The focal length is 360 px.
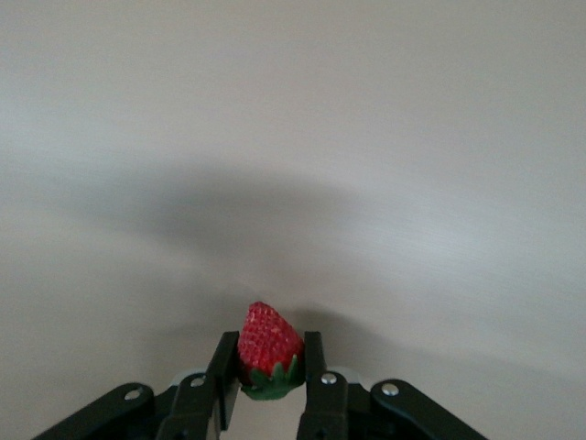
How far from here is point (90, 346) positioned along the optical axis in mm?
187

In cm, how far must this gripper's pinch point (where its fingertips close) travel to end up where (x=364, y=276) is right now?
5.8

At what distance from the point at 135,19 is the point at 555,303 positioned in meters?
0.256

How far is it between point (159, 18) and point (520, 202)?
0.668 ft

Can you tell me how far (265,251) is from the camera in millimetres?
181

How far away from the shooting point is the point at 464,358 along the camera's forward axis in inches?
6.80

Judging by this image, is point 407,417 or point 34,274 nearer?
point 407,417

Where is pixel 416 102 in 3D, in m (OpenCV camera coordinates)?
(0.059, -0.059, 0.173)

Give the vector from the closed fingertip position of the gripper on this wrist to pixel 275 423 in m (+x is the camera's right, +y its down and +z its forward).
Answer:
(0.001, 0.043, 0.015)

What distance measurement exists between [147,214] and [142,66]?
0.252ft

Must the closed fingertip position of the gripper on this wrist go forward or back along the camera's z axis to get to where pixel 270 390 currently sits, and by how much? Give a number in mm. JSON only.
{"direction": "back", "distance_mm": 30}

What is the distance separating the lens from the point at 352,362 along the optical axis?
179mm

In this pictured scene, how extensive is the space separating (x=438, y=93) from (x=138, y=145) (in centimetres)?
15.4

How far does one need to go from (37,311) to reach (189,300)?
0.278 feet

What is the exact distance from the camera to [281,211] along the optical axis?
0.179 m

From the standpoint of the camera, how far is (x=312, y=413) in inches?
3.67

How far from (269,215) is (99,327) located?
0.358 feet

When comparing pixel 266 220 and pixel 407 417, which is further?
pixel 266 220

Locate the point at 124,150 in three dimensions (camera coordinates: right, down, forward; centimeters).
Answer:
(-9.0, -3.7, 18.6)

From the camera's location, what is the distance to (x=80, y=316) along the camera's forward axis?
0.188m

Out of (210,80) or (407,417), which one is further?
(210,80)

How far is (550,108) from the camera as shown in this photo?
168 millimetres

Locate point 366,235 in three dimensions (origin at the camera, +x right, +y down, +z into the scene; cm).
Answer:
(3.6, 0.7, 17.7)

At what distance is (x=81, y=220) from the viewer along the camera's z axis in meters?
0.189

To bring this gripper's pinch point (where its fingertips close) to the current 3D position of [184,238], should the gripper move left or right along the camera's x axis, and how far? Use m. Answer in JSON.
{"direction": "left", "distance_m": 0.047}
